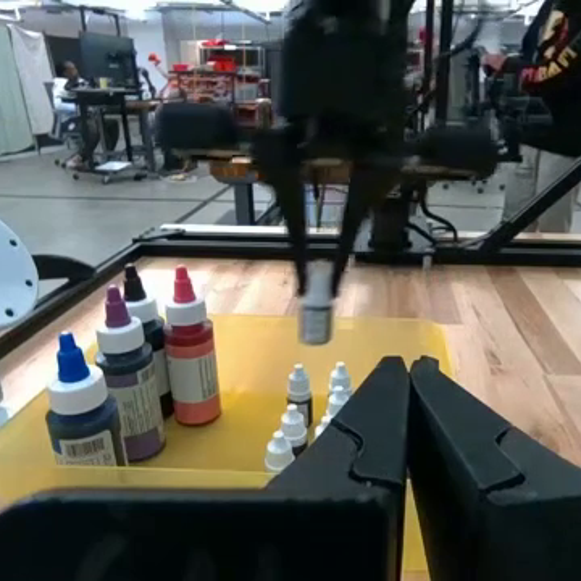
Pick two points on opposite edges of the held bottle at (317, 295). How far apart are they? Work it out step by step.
True size ≈ 5.0 cm
Edge pixels: (317, 260), (317, 344)
Size in pixels = 344 - 260 = 84 px
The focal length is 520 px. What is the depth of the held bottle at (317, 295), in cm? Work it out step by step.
Distance = focal length * true size / size in pixels = 520 * 5.0 / 84 = 31.0 cm
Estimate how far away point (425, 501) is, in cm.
8.4
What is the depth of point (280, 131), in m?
0.275
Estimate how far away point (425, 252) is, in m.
0.760
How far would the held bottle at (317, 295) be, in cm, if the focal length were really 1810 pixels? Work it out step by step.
Distance = focal length * true size / size in pixels = 1810 * 5.0 / 84 = 107.7 cm
